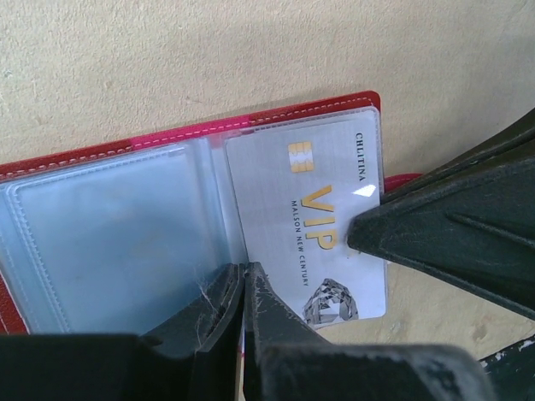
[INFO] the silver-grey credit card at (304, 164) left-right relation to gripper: Right.
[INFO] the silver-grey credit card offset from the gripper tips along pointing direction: 2.5 centimetres.
